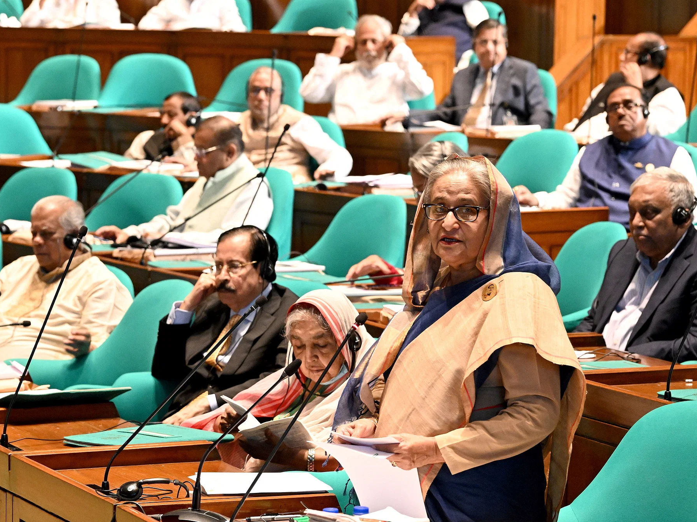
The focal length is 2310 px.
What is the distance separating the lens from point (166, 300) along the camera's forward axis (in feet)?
23.4

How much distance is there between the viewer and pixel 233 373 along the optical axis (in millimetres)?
6346

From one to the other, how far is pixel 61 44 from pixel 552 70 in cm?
333

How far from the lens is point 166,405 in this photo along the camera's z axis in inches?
269

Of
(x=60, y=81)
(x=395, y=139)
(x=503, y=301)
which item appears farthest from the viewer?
(x=60, y=81)

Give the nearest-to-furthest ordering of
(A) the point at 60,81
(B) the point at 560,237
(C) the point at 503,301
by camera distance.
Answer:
(C) the point at 503,301 < (B) the point at 560,237 < (A) the point at 60,81

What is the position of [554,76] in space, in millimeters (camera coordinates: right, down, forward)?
(1369, -1223, 15329)

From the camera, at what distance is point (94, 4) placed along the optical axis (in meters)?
16.5

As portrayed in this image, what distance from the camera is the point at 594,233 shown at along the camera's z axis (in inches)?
310

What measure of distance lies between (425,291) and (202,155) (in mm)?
5846

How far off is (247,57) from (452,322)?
1161 cm

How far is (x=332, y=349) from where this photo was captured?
527cm

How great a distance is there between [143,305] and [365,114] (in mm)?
6089

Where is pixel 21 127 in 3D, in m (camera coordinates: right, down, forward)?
(-1.93, -0.79, 13.65)

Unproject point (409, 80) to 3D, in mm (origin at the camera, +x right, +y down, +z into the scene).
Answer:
(341, -1003, 12842)

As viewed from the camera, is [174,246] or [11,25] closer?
[174,246]

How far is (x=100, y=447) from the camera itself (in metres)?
4.96

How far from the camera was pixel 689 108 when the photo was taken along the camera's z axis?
41.0 feet

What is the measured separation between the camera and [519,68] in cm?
1250

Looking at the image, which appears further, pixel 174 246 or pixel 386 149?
pixel 386 149

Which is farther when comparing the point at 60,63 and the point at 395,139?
the point at 60,63

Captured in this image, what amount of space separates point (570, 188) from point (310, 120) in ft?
7.20

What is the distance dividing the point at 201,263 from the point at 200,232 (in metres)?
1.37
